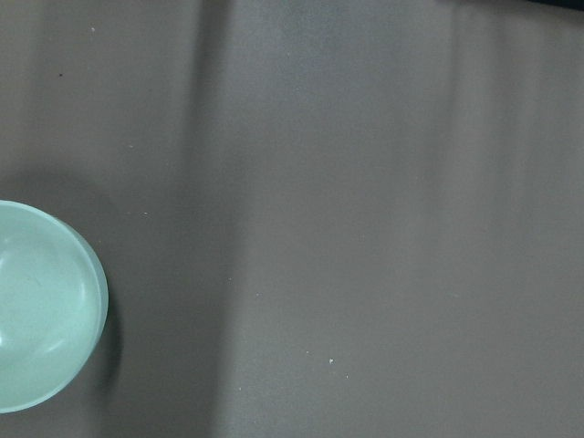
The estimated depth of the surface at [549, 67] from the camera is 35 cm.
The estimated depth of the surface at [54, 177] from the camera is 33 cm.
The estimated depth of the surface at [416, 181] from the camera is 34 cm.
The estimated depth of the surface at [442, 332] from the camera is 34 cm.
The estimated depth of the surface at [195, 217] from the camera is 33 cm.
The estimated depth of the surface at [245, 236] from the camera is 33 cm.
